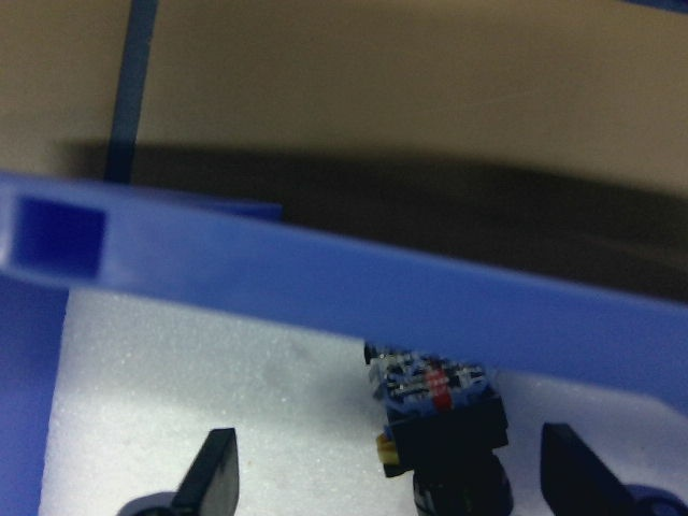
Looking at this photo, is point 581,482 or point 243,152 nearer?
point 581,482

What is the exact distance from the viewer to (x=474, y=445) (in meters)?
0.165

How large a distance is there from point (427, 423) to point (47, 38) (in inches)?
7.58

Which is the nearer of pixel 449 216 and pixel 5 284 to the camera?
pixel 5 284

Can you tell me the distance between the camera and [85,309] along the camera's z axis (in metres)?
0.186

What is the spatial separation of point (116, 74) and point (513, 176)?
15.1 centimetres

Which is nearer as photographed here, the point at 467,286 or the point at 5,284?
the point at 467,286

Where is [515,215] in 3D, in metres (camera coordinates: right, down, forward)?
(0.063, -0.016, 0.187)

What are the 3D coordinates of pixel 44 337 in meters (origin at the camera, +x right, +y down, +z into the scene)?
(-0.108, 0.028, 0.176)

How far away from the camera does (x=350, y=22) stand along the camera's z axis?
0.181m

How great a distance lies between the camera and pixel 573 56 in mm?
181

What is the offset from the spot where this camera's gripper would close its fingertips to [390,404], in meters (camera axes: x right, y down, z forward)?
(0.002, -0.009, 0.006)

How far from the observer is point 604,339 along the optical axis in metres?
0.082

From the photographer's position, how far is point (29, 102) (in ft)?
0.600

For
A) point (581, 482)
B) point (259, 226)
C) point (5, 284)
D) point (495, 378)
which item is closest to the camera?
point (259, 226)

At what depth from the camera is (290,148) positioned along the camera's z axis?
0.185m

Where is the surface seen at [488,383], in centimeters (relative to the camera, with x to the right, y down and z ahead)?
(4.7, 4.2, 16.7)

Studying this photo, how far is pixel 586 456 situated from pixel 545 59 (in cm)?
13.6

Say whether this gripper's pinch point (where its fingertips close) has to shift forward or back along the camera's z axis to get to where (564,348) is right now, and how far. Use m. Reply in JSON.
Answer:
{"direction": "back", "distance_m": 0.078}

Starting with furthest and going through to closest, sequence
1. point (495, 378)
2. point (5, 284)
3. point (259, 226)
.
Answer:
point (495, 378), point (5, 284), point (259, 226)

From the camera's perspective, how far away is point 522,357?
0.083 metres

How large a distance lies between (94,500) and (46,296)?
83 mm

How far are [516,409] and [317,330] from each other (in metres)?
0.137

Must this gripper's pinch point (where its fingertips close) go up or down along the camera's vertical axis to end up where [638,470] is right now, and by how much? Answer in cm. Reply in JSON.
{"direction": "down", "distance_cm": 2.3}

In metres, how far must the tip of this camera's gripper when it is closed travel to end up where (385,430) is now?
0.011

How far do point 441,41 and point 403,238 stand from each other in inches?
2.87

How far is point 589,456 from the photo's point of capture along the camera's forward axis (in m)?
0.123
